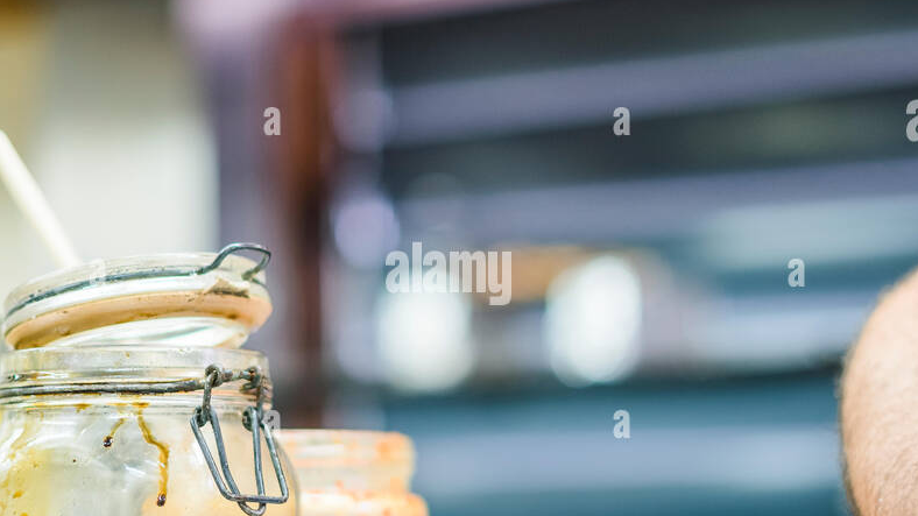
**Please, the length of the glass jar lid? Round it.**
8 centimeters

